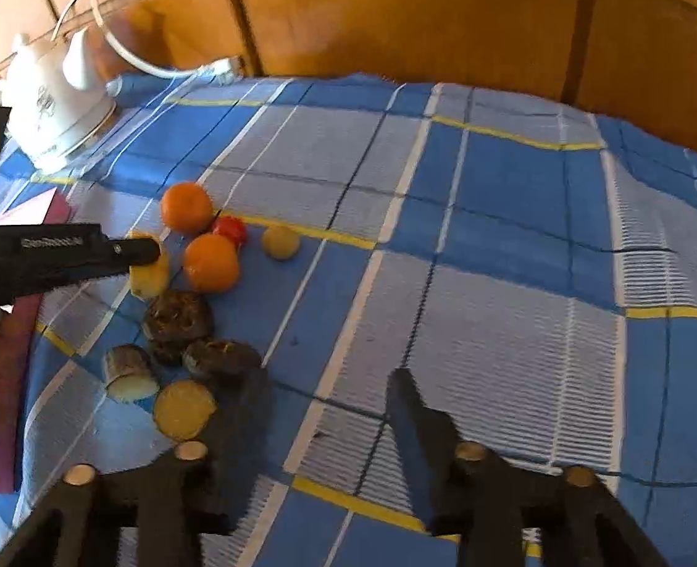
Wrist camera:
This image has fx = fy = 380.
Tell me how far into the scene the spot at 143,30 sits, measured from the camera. 15.7 inches.
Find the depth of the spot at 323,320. 8.9 inches.
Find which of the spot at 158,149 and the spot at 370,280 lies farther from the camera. The spot at 158,149.
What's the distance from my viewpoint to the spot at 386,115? 13.0 inches.
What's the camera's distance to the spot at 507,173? 10.8 inches.
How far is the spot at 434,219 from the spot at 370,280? 2.6 inches.
